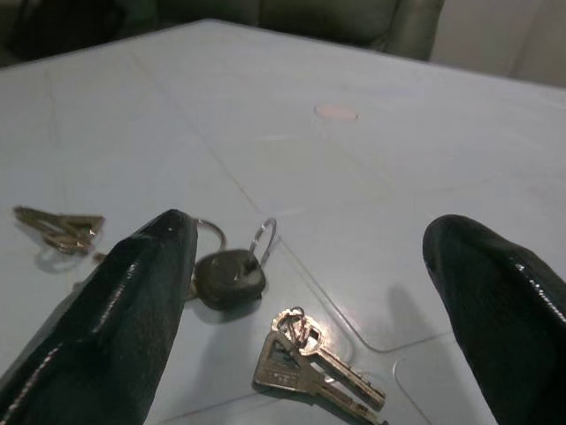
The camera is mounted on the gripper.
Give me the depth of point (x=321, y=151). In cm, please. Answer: ~32.1 cm.
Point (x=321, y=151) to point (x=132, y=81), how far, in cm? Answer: ~25.5 cm.
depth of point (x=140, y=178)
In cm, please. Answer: ~25.4 cm.
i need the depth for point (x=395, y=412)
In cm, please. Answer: ~13.8 cm.
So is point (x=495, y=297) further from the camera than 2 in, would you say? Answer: Yes.
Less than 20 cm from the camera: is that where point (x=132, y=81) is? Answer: No.
